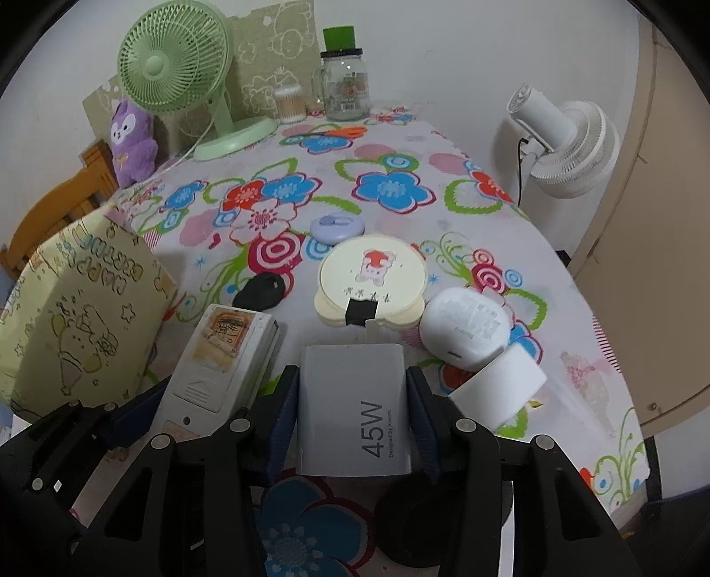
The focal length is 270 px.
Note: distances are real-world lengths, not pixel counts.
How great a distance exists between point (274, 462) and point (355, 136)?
418 millimetres

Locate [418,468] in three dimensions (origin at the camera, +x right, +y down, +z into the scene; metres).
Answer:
(0.032, 0.079, 0.112)

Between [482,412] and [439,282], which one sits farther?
[439,282]

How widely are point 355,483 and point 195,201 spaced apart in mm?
354

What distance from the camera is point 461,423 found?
3.02 inches

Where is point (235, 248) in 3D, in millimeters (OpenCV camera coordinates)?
(-104, -50, 225)

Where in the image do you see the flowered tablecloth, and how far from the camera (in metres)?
(399, 187), 0.259 metres

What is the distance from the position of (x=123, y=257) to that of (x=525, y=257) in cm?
30.2

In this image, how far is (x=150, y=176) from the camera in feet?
1.388

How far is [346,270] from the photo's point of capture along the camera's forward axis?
0.185 m

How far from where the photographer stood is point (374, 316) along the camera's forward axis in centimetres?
16.2

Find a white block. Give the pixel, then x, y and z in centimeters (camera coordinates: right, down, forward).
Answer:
(501,391), at (6.4, 3.7, 10.0)

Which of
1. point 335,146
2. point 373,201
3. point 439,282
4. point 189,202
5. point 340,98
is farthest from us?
point 340,98

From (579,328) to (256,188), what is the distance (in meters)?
0.348

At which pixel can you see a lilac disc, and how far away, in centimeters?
[337,226], 21.3 centimeters

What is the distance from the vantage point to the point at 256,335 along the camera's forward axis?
136 millimetres

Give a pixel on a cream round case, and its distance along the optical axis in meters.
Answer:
(372, 275), 0.181 meters

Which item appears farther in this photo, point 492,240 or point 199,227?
point 199,227

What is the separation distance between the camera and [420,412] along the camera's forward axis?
0.091 m

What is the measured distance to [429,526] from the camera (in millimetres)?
93

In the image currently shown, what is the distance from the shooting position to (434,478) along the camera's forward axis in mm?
67
